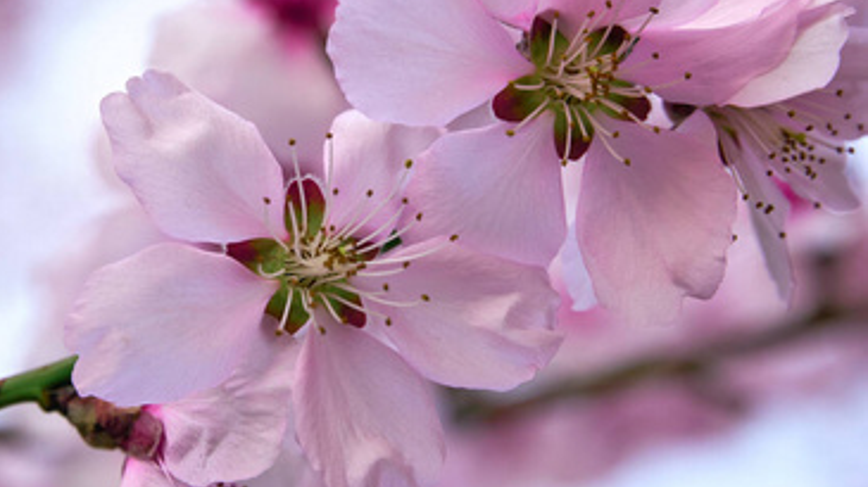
Prompt: Quick question, how long is the pink petal seen at x=165, y=324 in centimeters?
Response: 1.6 centimetres

Prompt: Would the pink cherry blossom seen at x=300, y=291 make it through a 9 centimetres-wide passage? Return a boolean.
Response: true

Prompt: Would you mind estimating how wide the flower center seen at x=312, y=262 is in centimeters?
Response: 1.2 centimetres

Prompt: From this photo, how wide is the pink petal seen at x=165, y=324 in centimeters?
Response: 1.1 centimetres

Prompt: How far does the pink cherry blossom seen at x=300, y=291 lie from the point of view of this shot in centimeters?
Response: 13.7 centimetres

